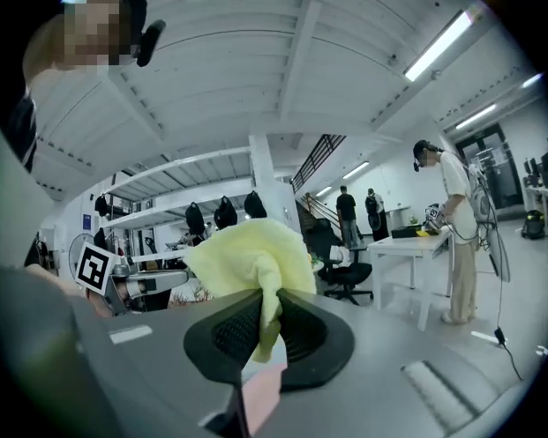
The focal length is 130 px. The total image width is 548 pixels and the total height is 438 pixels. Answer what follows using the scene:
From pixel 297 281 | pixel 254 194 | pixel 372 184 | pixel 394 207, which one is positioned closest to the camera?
pixel 297 281

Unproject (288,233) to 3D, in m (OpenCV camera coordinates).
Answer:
(0.012, 0.013, 0.114)

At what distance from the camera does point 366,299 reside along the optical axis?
1354mm

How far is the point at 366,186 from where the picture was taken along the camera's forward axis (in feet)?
12.331

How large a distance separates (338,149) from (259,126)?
2588 mm

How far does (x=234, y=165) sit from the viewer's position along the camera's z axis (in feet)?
4.705

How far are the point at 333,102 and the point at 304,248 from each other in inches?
108.24

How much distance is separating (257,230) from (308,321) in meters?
0.080

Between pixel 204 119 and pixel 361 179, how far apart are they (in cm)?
460.2

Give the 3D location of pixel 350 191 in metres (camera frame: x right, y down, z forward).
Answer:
(2.763, -0.990, 4.403)

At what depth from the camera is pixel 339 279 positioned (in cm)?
130.0

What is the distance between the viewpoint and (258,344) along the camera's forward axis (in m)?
0.087

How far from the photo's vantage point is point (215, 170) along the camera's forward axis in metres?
1.450

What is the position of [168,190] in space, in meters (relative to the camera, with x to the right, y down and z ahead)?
(-1.502, -0.407, 1.587)

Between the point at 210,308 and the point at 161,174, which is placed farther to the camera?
the point at 161,174

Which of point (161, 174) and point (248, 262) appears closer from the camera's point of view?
point (248, 262)

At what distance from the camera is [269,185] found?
1569 millimetres

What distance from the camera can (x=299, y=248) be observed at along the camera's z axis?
0.111m

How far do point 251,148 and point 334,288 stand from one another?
192.9 cm

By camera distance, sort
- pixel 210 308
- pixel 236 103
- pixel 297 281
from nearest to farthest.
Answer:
pixel 210 308 < pixel 297 281 < pixel 236 103

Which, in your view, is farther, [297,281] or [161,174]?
[161,174]

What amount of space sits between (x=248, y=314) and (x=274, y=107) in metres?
2.491

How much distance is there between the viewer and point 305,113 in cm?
196.8
